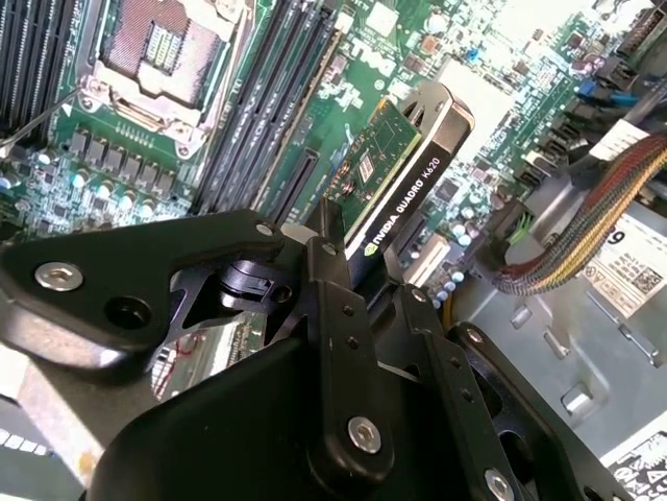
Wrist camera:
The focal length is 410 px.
### How far off is the point at <606, 44> from whoever took this picture, in meters?
Around 0.223 metres.

### What's the camera depth reading for the point at <459, 39>, in meters?
Around 0.219 metres.

### Work out how far the point at <612, 119> is from the camera's viewpoint. Use meters.
Around 0.215 metres.

### Under 0.2 metres from the camera, the point at <550, 436>?
Yes.

### what is distance of the point at <618, 415> to the camera
Use meters.
Around 0.169 metres.

### Guess how far the point at <538, 198> is from the lens. Use meters.
Around 0.257 metres.

### How far away does the point at <487, 325> sit from the point where this was shot, in meters?
Around 0.261 metres.

### Give an estimate of the distance between the point at <459, 39> and the point at <618, 415>. Use meters.
Around 0.195 metres.

